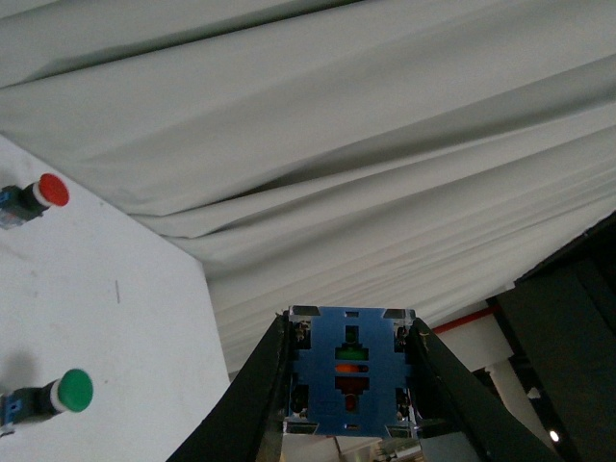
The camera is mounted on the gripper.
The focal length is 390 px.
If I drew a straight line from the spot at pixel [84, 48] to the spot at pixel [401, 163], how long would it be in cm? A rough figure will do. Format: JSON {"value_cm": 52}
What's the as-the-crow-flies distance from the spot at pixel [142, 207] to the spot at pixel [299, 213] in cm? A rough figure will do. Format: JSON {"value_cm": 31}
How far does the spot at pixel [497, 208] lie from the point of view of this shot in cm? A rough figure will do. Format: JSON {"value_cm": 107}
